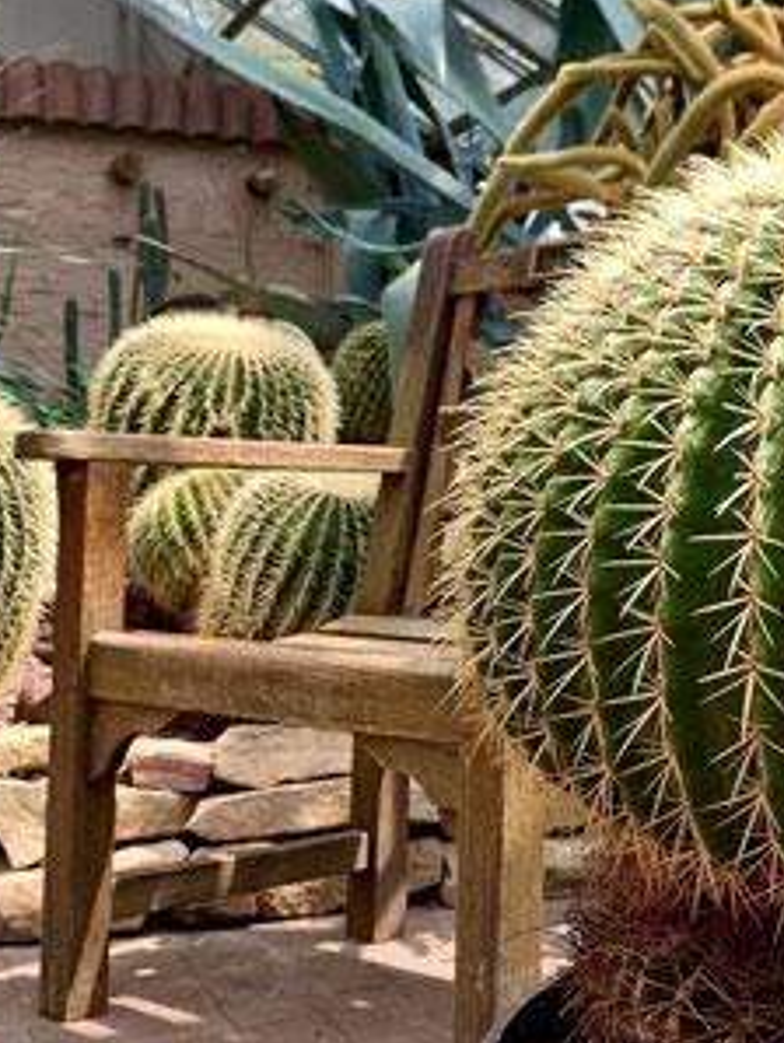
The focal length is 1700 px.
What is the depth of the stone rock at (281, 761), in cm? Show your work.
Edge pixels: (213, 757), (352, 757)
Actual size ~ 21.2 cm
Apparent size = 352 - 213 = 139 px
Depth = focal length * actual size / apparent size = 1700 * 21.2 / 139 = 259.3 cm
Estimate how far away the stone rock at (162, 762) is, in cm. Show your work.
Edge pixels: (124, 759), (213, 770)
Actual size ~ 13.5 cm
Apparent size = sqrt((213 - 124)**2 + (770 - 759)**2) = 90 px
Depth = focal length * actual size / apparent size = 1700 * 13.5 / 90 = 255.0 cm
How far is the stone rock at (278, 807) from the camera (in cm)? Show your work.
Edge pixels: (186, 824), (350, 803)
Actual size ~ 25.0 cm
Apparent size = sqrt((350 - 186)**2 + (824 - 803)**2) = 165 px
Depth = focal length * actual size / apparent size = 1700 * 25.0 / 165 = 257.6 cm
